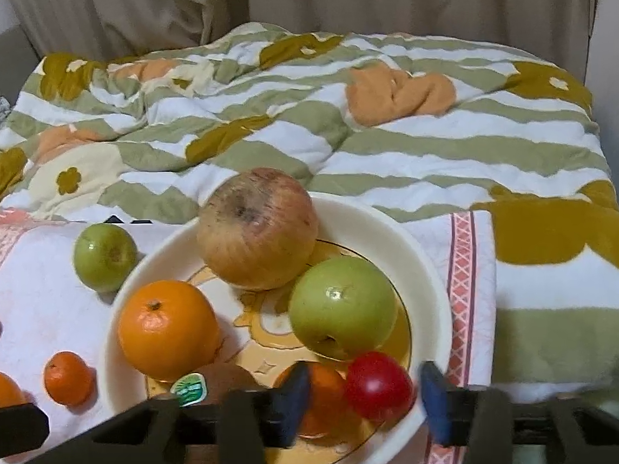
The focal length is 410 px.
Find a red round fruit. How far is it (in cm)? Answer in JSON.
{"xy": [377, 386], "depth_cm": 17.5}
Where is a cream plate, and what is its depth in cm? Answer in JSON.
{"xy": [427, 278], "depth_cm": 21.6}
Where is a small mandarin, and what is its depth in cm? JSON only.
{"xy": [324, 391], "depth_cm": 17.7}
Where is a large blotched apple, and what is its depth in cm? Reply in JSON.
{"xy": [257, 229], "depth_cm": 20.5}
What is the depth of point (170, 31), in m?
1.099
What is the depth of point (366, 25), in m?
1.135
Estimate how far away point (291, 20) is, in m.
1.148
